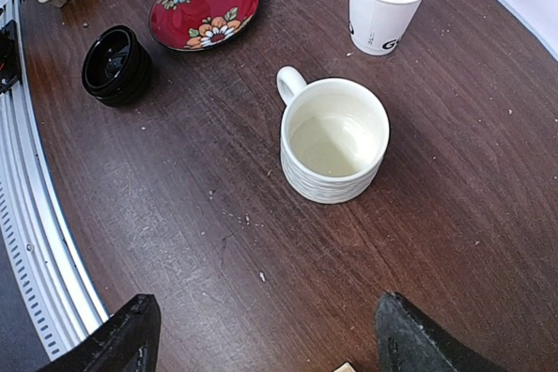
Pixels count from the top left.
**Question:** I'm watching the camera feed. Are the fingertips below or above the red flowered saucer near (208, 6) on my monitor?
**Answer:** below

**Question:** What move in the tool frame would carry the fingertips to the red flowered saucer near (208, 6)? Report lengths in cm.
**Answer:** 7.9 left / 10.0 up / 39.8 forward

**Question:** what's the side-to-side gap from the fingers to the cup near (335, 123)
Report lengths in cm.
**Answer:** 7.0 right

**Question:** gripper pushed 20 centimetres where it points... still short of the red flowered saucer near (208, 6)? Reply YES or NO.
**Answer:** YES

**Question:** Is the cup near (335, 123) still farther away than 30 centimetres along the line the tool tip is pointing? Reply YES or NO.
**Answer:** NO

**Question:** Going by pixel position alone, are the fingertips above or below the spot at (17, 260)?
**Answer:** below

